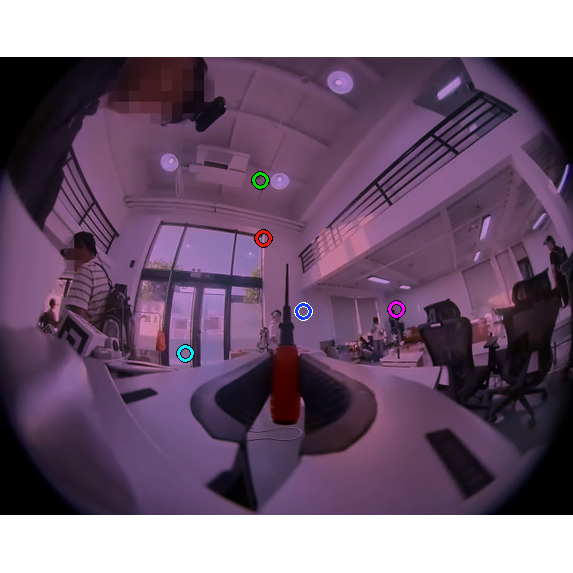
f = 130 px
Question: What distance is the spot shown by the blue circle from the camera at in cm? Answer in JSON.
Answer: {"result_cm": 416}

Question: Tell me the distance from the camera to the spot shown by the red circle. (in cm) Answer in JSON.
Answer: {"result_cm": 440}

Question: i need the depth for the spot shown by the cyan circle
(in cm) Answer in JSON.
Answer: {"result_cm": 266}

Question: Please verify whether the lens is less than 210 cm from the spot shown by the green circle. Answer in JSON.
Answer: {"result": false}

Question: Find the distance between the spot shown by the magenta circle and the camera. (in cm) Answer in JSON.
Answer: {"result_cm": 545}

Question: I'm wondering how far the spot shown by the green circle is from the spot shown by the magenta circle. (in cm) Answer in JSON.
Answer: {"result_cm": 800}

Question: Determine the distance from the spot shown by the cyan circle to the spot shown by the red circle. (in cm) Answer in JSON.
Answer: {"result_cm": 412}

